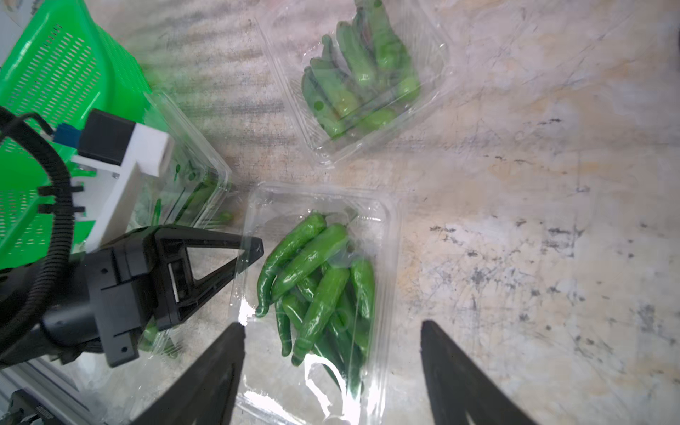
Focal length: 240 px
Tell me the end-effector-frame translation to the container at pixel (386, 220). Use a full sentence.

The gripper should go 0.051 metres right, 0.030 metres down and 0.139 metres forward.

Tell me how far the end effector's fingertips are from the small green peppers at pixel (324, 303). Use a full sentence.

The Euclidean distance from the gripper fingertips to the small green peppers at pixel (324, 303) is 0.110 metres.

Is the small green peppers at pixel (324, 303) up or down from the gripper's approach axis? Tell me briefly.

Move the gripper down.

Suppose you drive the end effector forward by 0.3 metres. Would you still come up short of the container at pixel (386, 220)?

no

